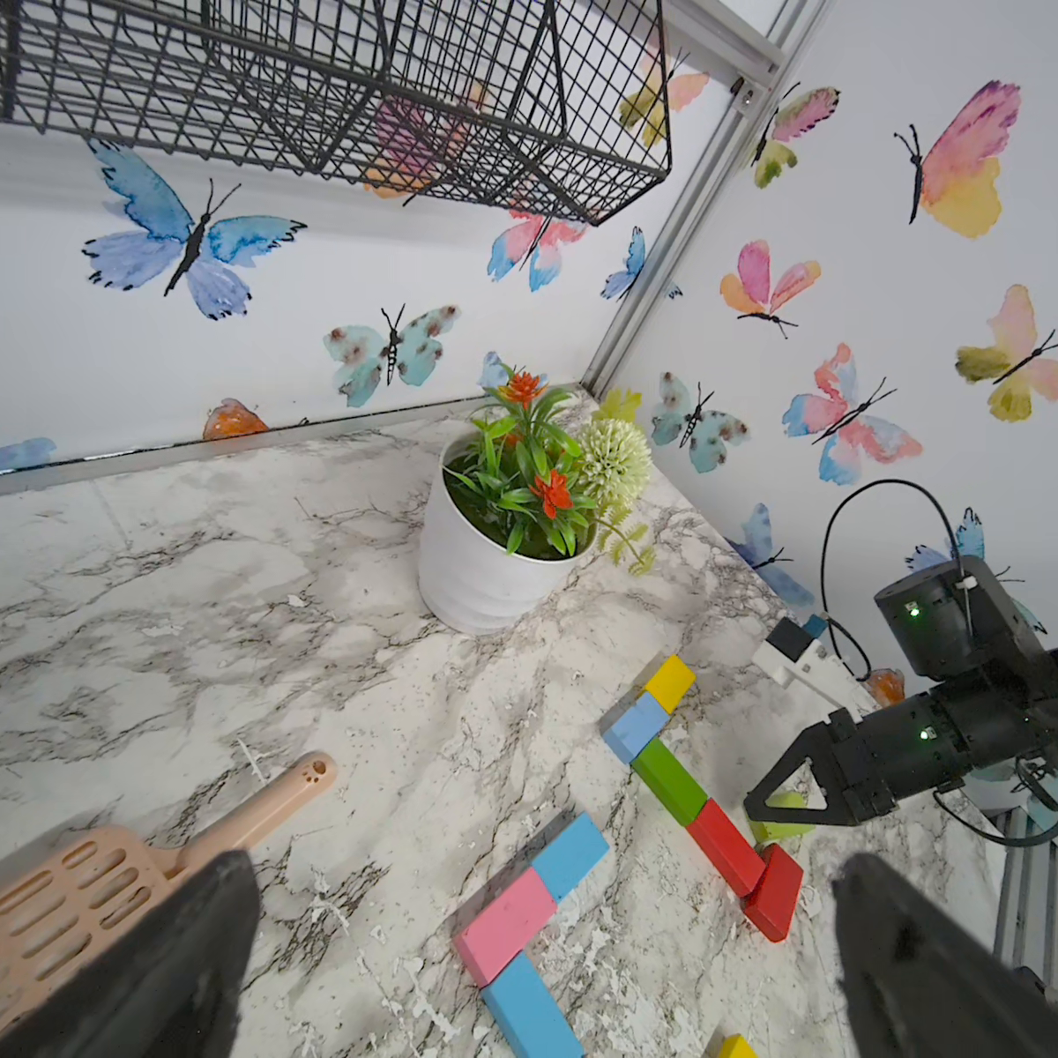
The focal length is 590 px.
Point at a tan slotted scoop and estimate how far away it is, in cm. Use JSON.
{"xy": [2, 960], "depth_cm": 24.5}
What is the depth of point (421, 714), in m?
0.42
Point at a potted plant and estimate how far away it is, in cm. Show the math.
Pixel: (531, 490)
Opposite edges: (532, 375), (535, 605)
Size in the image = sqrt((535 - 532)^2 + (605 - 375)^2) = 230 px
Real size ≈ 15.9 cm
Depth = focal length * real size / size in the image = 590 * 15.9 / 230 = 40.8 cm
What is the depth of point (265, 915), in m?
0.31
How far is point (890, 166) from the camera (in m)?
0.62
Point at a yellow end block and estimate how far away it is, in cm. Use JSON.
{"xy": [672, 681], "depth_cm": 53.9}
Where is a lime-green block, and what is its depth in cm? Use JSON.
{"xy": [660, 769], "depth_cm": 47.0}
